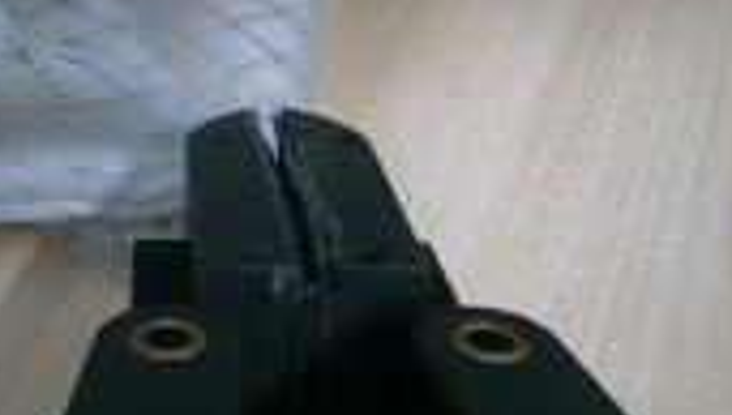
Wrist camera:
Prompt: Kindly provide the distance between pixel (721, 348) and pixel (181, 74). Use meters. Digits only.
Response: 0.080

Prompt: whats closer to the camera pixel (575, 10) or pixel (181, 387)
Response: pixel (181, 387)

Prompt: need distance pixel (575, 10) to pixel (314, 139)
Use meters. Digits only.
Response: 0.065

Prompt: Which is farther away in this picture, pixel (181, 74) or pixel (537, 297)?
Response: pixel (537, 297)

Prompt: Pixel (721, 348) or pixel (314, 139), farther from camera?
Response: pixel (721, 348)

